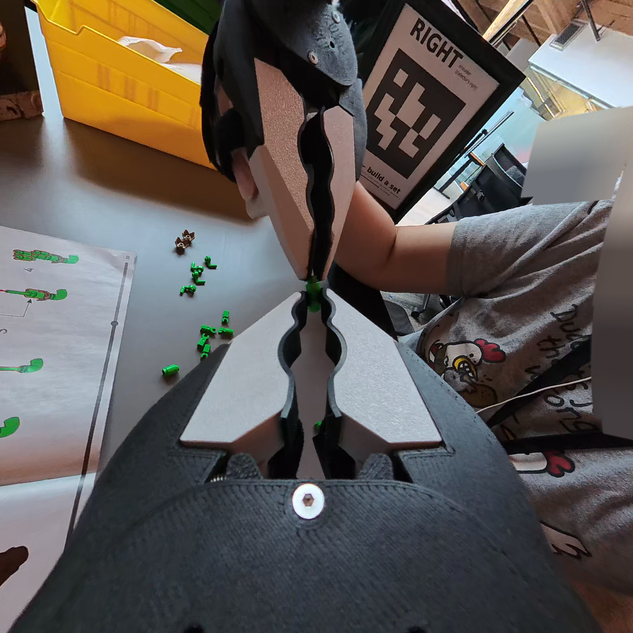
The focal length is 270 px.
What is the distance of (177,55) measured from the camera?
428 mm

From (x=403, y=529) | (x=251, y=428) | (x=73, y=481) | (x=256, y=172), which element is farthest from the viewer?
(x=73, y=481)

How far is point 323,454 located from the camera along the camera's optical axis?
257mm

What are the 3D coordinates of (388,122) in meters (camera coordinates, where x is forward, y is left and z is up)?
(0.525, -0.143, 0.383)

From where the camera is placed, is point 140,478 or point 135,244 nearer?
point 140,478

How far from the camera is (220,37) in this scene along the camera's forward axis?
11.8cm

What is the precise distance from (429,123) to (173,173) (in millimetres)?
469

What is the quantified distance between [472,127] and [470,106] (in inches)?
1.32

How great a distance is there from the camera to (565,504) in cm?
24.9

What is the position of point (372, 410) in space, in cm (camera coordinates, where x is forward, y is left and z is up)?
(7.1, -1.5, -2.5)

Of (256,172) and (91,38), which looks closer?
(256,172)

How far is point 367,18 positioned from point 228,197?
100.0 centimetres

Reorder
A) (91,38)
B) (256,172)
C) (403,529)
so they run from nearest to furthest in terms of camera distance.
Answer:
(403,529), (256,172), (91,38)

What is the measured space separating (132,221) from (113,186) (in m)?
0.054

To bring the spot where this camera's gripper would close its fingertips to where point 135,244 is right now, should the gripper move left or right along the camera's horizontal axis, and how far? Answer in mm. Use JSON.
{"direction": "left", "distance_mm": 187}

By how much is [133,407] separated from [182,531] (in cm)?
19.4

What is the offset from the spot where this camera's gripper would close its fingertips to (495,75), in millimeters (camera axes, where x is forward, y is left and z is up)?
(285, -295, 384)

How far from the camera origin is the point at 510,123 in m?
4.569

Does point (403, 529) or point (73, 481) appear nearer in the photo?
point (403, 529)

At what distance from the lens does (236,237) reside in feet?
1.186

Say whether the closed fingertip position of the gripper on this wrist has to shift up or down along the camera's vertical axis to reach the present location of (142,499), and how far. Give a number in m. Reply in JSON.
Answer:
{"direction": "down", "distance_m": 0.052}

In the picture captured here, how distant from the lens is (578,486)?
0.243 m

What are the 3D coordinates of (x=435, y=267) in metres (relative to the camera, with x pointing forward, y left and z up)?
(0.365, -0.163, 0.068)

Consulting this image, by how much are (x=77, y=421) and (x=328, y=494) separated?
0.207 metres

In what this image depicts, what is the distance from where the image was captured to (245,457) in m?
0.060

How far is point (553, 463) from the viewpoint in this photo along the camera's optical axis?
0.264 metres

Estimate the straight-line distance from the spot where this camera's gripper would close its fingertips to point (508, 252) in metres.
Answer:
0.285
